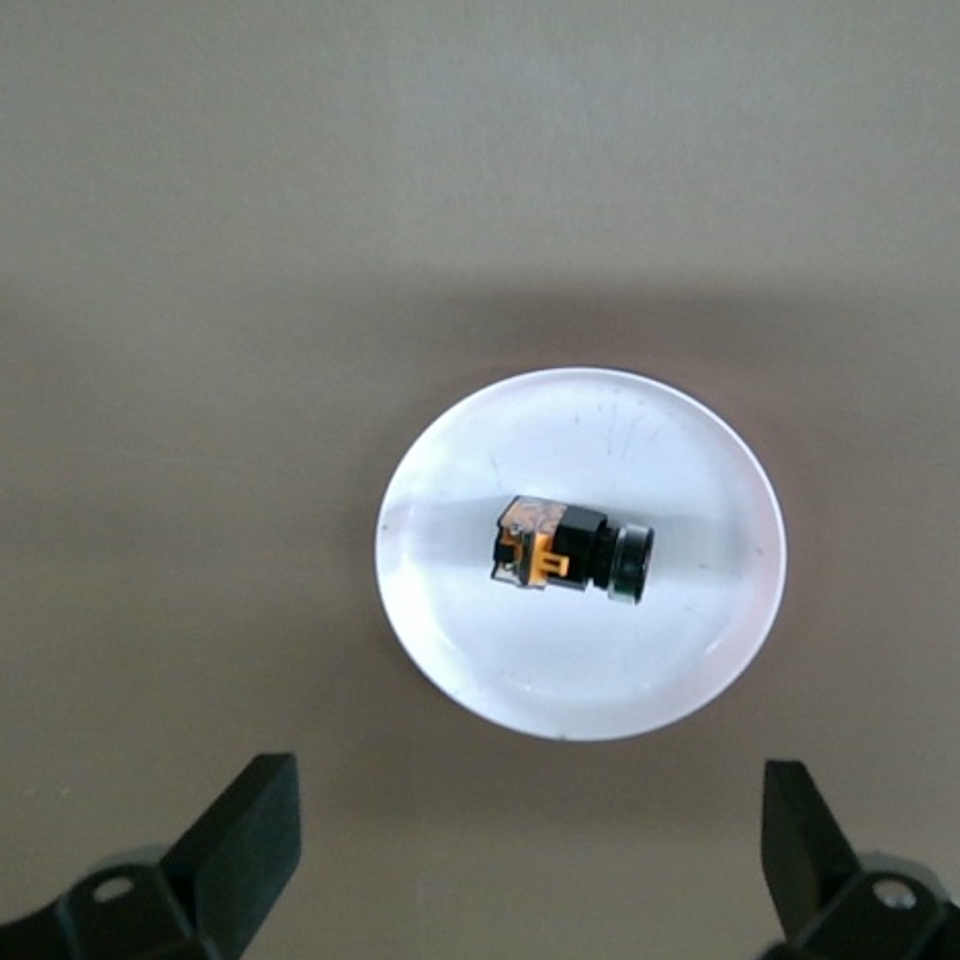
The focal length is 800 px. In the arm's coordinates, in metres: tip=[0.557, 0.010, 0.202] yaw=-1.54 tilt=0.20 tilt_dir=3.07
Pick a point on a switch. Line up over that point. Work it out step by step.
Switch: at (574, 553)
Where the gripper would land: (571, 477)
Gap right in the picture ≈ 0.001 m
Gap up in the picture ≈ -0.022 m
Picture right, in the arm's axes = (cos(yaw), sin(yaw)) = (cos(-1.54), sin(-1.54)) = (0.031, -1.000)
Picture up, in the arm's axes = (-sin(yaw), cos(yaw)) = (1.000, 0.031)
Move = gap right · picture right + gap up · picture up = 0.001 · (0.031, -1.000) + (-0.022) · (1.000, 0.031) = (-0.022, -0.002) m
New position = tip + move = (0.557, 0.010) + (-0.022, -0.002) = (0.535, 0.008) m
Distance to move = √((-0.022)² + (-0.002)²) = 0.022 m
Lined up before moving (within 0.02 m)? 0.022 ≥ 0.02, so no
